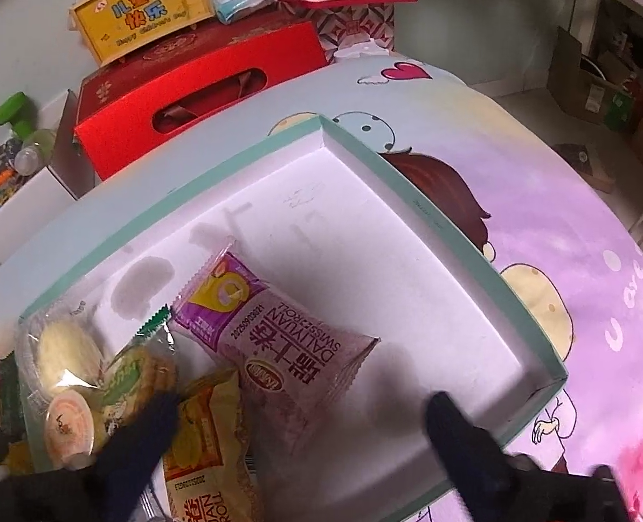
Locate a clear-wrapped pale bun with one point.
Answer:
(63, 351)

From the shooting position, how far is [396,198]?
0.671 feet

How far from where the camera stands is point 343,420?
152 millimetres

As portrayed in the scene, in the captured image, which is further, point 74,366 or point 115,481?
point 74,366

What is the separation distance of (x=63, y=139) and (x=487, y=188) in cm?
50.0

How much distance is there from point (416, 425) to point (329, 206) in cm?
14.6

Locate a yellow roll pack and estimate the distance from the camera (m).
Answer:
[211, 464], 0.109 m

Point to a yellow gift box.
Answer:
[141,6]

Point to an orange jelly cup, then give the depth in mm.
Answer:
(68, 424), 126 mm

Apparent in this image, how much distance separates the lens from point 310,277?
19.6 cm

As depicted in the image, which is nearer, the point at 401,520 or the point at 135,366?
the point at 401,520

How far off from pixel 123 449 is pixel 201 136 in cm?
30.3

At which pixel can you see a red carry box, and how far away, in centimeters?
[206, 92], 36.0 centimeters

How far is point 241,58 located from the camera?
0.355 metres

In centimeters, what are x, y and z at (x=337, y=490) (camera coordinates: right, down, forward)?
(1.0, 11.1, 13.3)

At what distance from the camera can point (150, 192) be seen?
0.884 feet

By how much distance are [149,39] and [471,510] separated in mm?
614

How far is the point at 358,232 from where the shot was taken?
0.208 meters

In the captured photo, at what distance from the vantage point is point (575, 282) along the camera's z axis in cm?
17.3

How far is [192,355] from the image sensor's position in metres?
0.147

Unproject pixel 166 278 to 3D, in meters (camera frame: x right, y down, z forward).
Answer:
(-0.106, 0.010, 0.211)

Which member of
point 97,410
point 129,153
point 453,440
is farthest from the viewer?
point 129,153

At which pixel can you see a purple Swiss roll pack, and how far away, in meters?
(281, 346), 0.138 meters
